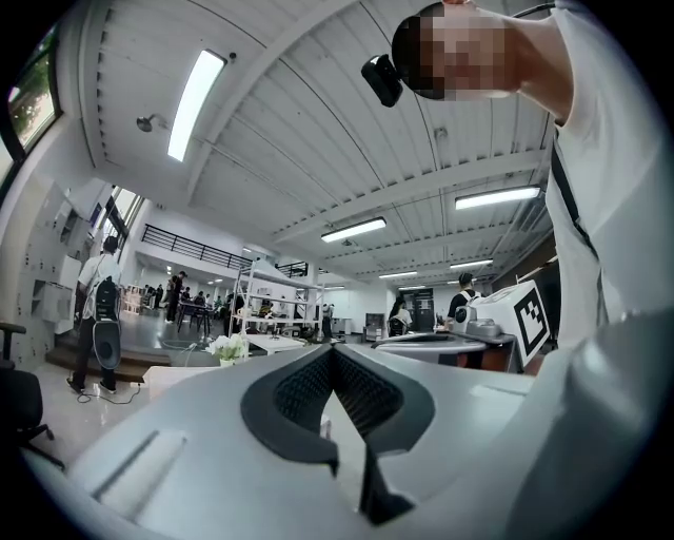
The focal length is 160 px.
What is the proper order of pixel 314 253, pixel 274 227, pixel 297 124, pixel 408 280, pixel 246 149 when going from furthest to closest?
1. pixel 408 280
2. pixel 314 253
3. pixel 274 227
4. pixel 246 149
5. pixel 297 124

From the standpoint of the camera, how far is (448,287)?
5099mm

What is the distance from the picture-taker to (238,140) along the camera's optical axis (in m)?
1.351

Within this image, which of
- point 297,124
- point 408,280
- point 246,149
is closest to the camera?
point 297,124

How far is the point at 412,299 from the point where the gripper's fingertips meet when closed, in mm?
6429

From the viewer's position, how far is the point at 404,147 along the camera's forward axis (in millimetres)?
1427

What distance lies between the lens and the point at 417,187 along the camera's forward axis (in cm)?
180.8

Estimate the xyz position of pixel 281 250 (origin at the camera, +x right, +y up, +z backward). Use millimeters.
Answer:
(-1304, 435, -3797)

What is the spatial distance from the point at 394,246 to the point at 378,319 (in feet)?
8.923

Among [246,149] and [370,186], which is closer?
[246,149]

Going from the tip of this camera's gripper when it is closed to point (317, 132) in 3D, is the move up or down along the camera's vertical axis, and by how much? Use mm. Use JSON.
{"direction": "up", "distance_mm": 1454}

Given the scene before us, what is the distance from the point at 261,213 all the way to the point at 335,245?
6.222 ft

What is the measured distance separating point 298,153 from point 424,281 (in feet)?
17.147

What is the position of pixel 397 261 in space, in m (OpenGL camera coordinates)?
(1.890, 0.213, -4.588)

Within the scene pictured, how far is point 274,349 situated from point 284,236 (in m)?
2.244

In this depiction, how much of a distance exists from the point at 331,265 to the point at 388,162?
10.867ft

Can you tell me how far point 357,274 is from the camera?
4934 millimetres

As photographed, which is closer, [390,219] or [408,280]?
[390,219]

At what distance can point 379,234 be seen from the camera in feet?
11.006

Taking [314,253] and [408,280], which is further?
[408,280]

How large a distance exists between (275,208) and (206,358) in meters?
3.100

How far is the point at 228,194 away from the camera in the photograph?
221.1 centimetres

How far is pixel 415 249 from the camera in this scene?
359.0cm

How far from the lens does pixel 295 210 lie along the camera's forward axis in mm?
2683

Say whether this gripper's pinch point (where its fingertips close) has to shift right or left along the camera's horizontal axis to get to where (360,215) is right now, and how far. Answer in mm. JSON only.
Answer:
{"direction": "right", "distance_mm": 459}

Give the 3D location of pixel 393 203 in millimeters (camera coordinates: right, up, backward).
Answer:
(942, 1046, -2366)

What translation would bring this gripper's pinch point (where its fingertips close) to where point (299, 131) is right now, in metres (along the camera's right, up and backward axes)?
(-0.369, 1.467, -1.215)
